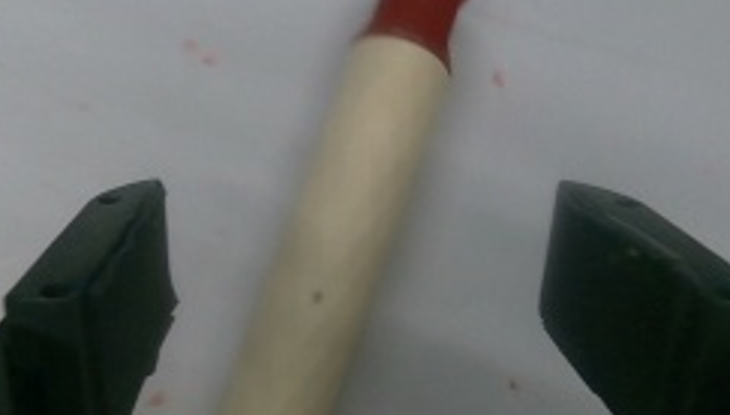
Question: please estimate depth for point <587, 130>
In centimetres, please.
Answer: In camera coordinates, point <587, 130> has a depth of 15.8 cm.

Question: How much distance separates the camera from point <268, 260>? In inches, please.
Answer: Measured from the camera, point <268, 260> is 5.5 in away.

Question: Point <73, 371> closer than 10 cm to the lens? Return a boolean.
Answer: true

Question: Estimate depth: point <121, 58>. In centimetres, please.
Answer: From the viewpoint of this photo, point <121, 58> is 15.0 cm away.

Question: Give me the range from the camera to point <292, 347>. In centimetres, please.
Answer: Point <292, 347> lies at roughly 12.6 cm from the camera.

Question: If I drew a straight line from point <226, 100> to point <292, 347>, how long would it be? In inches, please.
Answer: The distance from point <226, 100> to point <292, 347> is 2.4 in.

